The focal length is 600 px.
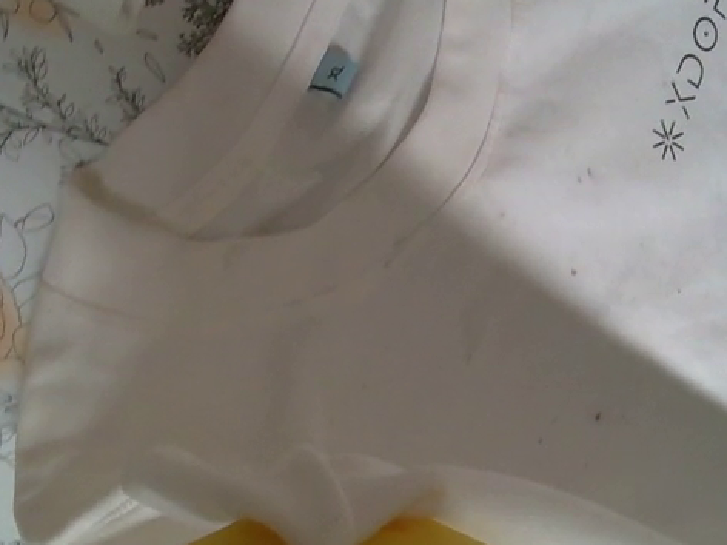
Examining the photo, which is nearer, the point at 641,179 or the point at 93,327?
the point at 93,327

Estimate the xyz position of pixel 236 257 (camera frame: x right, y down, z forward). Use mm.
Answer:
(-41, -5, 191)

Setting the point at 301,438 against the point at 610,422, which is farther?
the point at 610,422

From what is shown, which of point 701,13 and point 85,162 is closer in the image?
point 85,162

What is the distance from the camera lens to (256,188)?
0.634ft

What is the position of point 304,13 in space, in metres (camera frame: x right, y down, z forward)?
(-0.019, -0.084, 0.197)

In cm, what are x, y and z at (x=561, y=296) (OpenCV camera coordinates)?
(7.9, 1.0, 24.7)

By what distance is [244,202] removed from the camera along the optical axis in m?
0.192

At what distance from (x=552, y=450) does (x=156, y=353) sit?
16.5 cm

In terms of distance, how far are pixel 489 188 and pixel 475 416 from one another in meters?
0.087

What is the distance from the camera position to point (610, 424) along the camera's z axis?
0.262 metres

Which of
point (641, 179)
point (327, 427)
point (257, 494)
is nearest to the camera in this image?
point (257, 494)

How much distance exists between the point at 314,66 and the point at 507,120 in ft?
0.254

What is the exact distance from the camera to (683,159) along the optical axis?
0.270 metres

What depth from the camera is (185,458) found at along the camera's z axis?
7.02 inches

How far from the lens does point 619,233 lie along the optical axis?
0.845ft

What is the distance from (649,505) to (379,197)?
19.0 cm

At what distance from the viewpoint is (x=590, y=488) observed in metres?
0.259

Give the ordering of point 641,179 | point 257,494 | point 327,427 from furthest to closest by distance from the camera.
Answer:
point 641,179 → point 327,427 → point 257,494

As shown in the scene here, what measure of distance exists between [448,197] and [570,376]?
9.3 cm

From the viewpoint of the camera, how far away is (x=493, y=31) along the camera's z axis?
0.227m

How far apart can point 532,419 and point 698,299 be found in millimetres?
101

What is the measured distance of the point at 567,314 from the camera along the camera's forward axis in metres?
0.248
